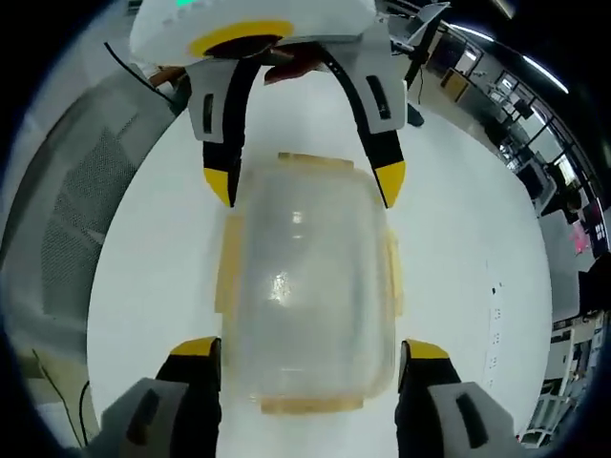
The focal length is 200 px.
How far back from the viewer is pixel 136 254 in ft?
0.554

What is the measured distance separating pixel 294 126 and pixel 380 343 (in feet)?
1.018

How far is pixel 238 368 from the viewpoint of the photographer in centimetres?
15.1

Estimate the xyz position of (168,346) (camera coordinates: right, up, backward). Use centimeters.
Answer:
(-13.7, -10.0, -14.5)

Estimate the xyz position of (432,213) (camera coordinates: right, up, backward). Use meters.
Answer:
(0.182, 0.046, -0.248)

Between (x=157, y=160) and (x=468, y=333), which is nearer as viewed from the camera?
(x=468, y=333)

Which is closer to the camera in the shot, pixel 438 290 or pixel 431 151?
pixel 438 290

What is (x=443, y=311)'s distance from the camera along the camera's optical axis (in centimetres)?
19.8

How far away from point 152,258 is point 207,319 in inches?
3.71

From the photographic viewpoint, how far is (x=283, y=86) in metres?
0.319

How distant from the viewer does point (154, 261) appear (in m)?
0.171

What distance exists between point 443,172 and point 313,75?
0.370 meters

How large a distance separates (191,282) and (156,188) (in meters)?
0.142

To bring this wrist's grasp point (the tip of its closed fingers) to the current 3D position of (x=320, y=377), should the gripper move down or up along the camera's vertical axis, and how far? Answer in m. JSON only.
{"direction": "down", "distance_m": 0.068}

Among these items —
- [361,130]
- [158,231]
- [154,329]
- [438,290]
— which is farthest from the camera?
[438,290]

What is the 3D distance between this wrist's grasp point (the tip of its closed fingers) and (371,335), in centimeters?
8.1

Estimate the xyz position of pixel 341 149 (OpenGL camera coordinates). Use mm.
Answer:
(49, 137, -261)

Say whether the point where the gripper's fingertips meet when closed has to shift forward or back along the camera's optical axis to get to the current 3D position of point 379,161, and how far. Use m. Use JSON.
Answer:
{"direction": "back", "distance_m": 0.022}

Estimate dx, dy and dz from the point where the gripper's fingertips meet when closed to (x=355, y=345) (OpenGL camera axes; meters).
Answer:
(0.036, -0.042, -0.045)

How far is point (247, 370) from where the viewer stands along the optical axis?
0.497 feet

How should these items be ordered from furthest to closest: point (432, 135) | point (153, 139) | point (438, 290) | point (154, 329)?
point (432, 135) → point (153, 139) → point (438, 290) → point (154, 329)

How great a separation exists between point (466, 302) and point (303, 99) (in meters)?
0.431

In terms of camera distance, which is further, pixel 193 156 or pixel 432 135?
pixel 432 135

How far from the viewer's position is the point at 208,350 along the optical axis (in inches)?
3.21

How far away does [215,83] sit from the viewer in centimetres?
7.4

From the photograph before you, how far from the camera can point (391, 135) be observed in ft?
0.300

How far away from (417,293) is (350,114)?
31.3cm
